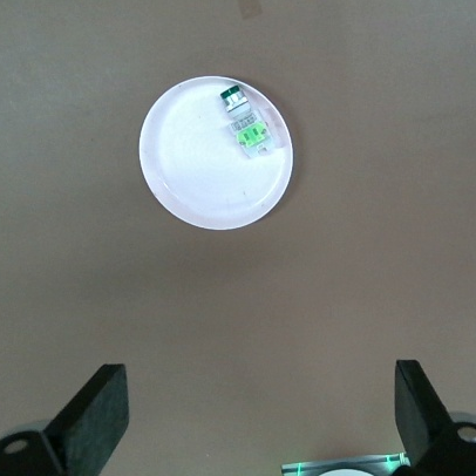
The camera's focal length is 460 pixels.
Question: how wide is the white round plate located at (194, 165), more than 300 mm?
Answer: No.

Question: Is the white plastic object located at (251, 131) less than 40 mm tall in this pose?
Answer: Yes.

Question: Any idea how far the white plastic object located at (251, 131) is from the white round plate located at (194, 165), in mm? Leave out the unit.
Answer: 91

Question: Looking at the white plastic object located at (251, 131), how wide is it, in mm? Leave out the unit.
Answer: 37

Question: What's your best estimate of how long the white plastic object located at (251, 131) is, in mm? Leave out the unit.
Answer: 85

